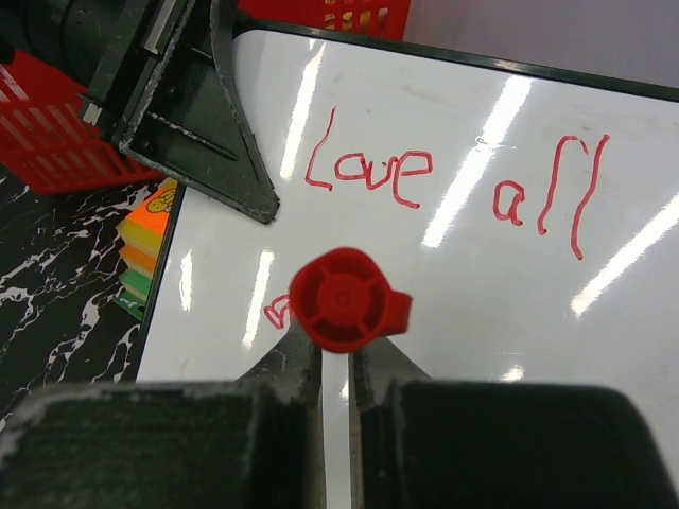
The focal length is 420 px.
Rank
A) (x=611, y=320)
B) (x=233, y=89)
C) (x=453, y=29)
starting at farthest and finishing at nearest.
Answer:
(x=453, y=29), (x=233, y=89), (x=611, y=320)

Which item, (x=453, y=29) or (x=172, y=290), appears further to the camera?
(x=453, y=29)

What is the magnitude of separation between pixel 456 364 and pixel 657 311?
95 mm

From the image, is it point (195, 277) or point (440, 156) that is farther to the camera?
point (195, 277)

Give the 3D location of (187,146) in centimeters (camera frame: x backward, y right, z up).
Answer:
(-21.6, -8.2, 5.9)

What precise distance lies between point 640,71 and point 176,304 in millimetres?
536

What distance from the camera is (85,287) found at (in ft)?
1.217

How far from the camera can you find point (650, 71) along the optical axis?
45.3 centimetres

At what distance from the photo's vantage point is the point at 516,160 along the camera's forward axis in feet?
0.652

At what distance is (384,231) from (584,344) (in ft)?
0.355

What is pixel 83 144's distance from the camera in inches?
15.47

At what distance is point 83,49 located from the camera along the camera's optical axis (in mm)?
207

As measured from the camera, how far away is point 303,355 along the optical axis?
0.305 feet

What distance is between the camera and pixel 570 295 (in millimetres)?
196

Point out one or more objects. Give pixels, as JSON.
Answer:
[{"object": "pen", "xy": [345, 300]}]

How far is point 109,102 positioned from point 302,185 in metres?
0.099

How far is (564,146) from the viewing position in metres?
0.197

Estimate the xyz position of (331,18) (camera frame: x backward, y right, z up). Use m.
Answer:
(-0.342, -0.010, 0.200)
